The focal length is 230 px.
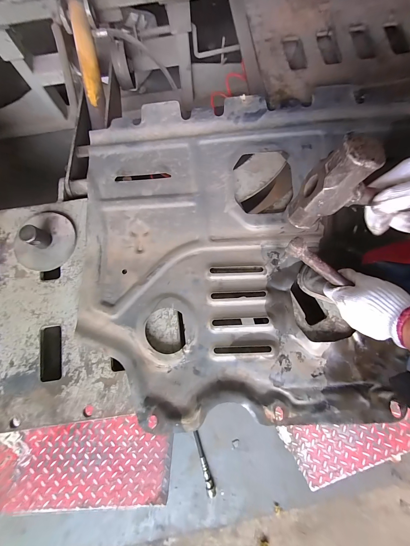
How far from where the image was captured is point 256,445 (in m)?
0.957

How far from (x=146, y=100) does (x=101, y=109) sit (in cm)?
64.9

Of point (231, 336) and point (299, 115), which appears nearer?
point (231, 336)

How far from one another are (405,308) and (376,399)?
25.1 cm

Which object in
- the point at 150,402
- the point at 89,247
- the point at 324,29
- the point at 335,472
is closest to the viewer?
the point at 150,402

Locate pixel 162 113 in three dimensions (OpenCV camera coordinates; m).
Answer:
(-0.104, -0.394, 0.568)

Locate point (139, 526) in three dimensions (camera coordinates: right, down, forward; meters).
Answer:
(-0.254, 0.984, 0.893)

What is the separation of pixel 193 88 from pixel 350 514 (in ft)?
6.495

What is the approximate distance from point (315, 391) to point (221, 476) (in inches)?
29.06

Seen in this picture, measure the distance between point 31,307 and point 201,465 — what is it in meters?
0.873

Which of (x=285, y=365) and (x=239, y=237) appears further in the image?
(x=239, y=237)

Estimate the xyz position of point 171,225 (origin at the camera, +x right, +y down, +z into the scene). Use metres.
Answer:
(-0.078, -0.111, 0.531)

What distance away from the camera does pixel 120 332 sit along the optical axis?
18.80 inches

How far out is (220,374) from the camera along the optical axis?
471mm

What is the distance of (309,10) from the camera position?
2.237 feet

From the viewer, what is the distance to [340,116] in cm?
54.5

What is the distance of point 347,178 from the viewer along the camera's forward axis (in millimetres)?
233

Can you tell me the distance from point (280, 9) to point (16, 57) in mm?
984

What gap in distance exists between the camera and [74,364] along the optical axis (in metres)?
0.491

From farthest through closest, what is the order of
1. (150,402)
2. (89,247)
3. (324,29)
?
(324,29) → (89,247) → (150,402)

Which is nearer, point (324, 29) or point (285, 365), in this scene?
point (285, 365)

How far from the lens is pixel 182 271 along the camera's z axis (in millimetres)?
513

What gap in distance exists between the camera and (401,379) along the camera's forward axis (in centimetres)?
29.7
